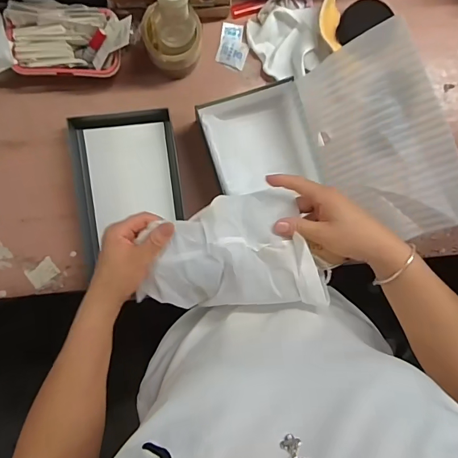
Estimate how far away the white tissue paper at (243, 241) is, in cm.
43.3
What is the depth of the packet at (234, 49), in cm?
65.4
